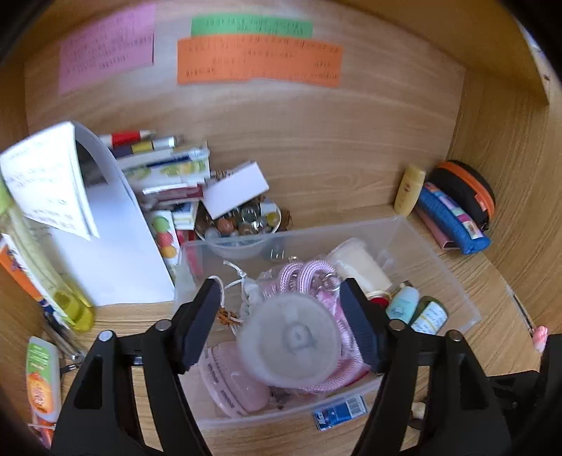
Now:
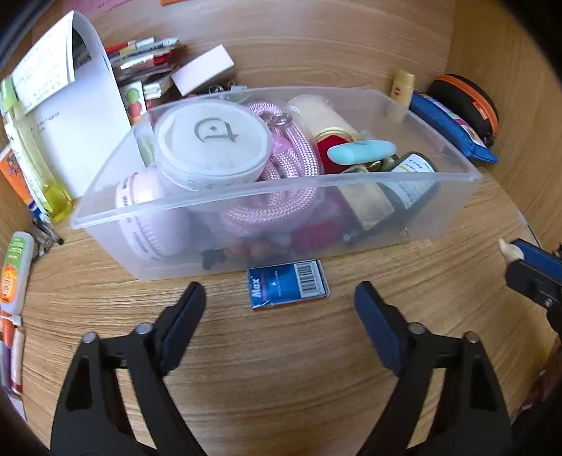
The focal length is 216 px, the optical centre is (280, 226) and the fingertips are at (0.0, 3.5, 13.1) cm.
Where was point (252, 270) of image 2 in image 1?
[316, 408]
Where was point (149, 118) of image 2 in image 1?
[185, 258]
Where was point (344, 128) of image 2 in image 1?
[383, 285]
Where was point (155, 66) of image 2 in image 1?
[186, 195]
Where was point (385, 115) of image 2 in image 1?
[407, 244]
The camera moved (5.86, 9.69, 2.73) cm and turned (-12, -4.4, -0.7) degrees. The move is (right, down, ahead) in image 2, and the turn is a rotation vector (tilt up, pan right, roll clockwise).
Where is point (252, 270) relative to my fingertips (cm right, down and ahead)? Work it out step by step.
Match in image 1: (316, 408)
Lens distortion: too large to triangulate
Estimated depth ≈ 13.7 cm
Right of the camera = (x − centre x) × depth / focal length = (252 − 280) × 13.7 / 216 = -1.8 cm
Down from the camera = (y − centre y) × depth / focal length = (270 − 226) × 13.7 / 216 = 2.8 cm
Offset = (right, down, depth) − fingertips = (-1.8, 2.8, 13.7) − (0.0, 3.5, 13.1) = (-1.8, -0.7, 0.6) cm
Would the fingertips close on that exact spot? maybe
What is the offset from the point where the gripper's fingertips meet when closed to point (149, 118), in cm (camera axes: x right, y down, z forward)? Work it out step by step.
Match in image 1: (185, 258)
Lens distortion: too large to triangulate
Estimated depth ≈ 17.0 cm
Right of the camera ≈ -13.3 cm
Down from the camera ≈ -11.0 cm
Offset = (right, down, depth) − fingertips = (-13.3, -11.0, 17.0) − (0.0, 3.5, 13.1) = (-13.3, -14.5, 3.9) cm
Would the fingertips close on that exact spot? no
